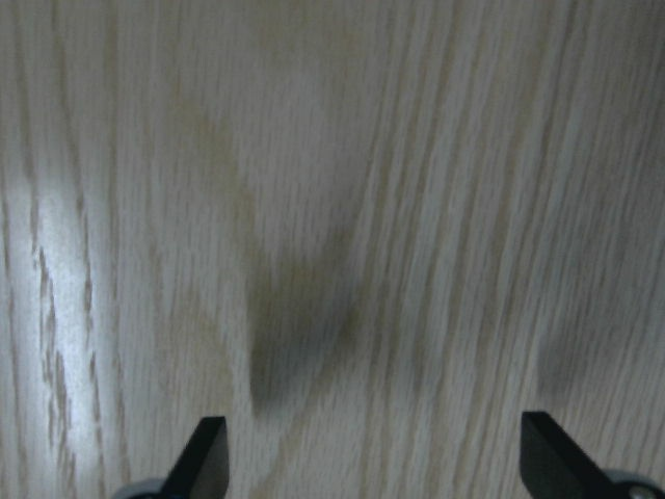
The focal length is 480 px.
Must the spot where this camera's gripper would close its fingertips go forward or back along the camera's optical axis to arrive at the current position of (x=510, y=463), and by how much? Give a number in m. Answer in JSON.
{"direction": "forward", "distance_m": 0.019}

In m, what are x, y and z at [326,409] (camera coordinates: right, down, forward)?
(-0.003, 0.057, 0.174)

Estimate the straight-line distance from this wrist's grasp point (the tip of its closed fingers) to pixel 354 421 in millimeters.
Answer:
16

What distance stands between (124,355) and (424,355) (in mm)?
105

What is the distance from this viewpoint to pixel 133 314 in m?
0.165

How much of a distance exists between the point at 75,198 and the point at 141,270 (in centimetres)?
3.1

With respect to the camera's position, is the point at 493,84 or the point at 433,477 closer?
the point at 493,84

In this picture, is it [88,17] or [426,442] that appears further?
[426,442]

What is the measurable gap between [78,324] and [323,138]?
0.105m

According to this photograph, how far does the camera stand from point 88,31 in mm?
147

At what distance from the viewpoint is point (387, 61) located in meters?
0.152

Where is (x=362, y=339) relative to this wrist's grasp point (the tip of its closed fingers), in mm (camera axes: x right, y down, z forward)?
(-2, -27, 8)

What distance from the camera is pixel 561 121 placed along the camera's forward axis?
157 mm

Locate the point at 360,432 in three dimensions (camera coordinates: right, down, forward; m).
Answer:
(0.010, 0.066, 0.176)

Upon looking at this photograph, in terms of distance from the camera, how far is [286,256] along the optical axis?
0.533 feet

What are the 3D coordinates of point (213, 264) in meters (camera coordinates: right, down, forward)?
(-0.040, 0.004, 0.162)

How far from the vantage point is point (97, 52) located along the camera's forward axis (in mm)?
148

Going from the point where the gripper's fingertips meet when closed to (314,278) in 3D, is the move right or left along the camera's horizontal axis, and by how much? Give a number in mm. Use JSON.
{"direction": "left", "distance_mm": 19}

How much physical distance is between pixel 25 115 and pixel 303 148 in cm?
8.8

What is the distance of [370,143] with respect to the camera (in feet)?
0.513

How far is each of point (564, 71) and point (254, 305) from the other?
127 mm

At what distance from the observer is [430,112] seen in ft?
0.509

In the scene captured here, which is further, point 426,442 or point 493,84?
point 426,442

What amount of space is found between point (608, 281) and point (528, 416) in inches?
2.37

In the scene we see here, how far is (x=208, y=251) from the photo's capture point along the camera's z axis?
0.161 m
